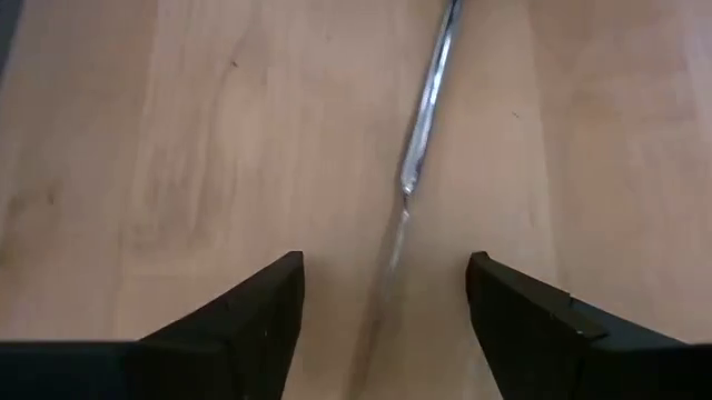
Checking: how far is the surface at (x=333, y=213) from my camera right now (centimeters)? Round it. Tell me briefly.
Somewhere near 12cm.
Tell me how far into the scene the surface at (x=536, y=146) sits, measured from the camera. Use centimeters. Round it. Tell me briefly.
The depth is 12cm.
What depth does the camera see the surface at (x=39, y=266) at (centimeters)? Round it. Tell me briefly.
Depth: 12cm.
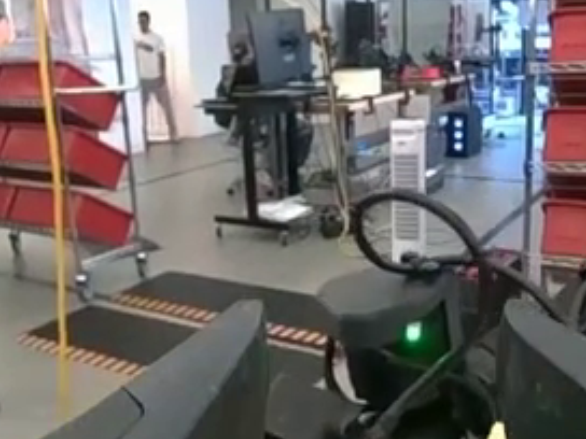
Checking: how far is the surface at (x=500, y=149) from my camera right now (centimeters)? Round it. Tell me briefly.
Somewhere near 569cm.
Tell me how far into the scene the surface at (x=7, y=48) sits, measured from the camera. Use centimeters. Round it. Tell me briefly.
The depth is 348cm.
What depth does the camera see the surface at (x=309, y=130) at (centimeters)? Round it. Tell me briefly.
Depth: 465cm.
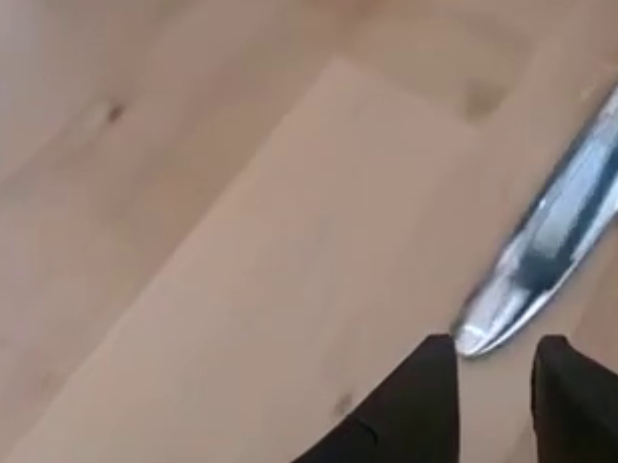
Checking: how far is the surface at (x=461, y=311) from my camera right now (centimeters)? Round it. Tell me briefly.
Somewhere near 16cm.
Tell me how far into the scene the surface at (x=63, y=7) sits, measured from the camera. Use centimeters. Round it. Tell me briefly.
The depth is 21cm.
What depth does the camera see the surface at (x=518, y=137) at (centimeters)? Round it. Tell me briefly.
Depth: 18cm.
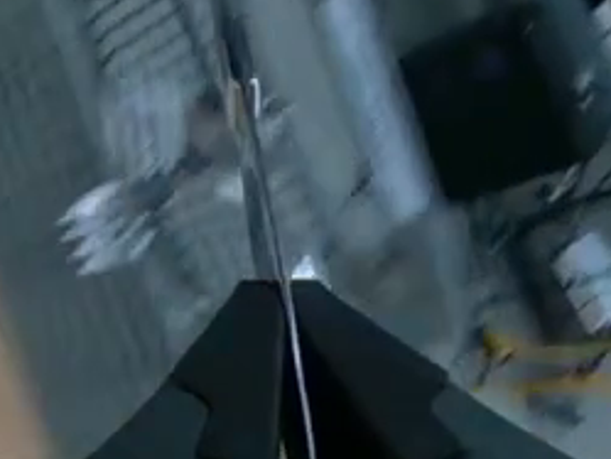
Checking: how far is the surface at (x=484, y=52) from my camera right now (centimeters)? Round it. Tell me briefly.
Somewhere near 227cm.
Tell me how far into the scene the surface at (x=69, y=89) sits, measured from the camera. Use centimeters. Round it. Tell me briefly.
The depth is 32cm.
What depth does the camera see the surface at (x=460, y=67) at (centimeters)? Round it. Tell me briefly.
Depth: 231cm.
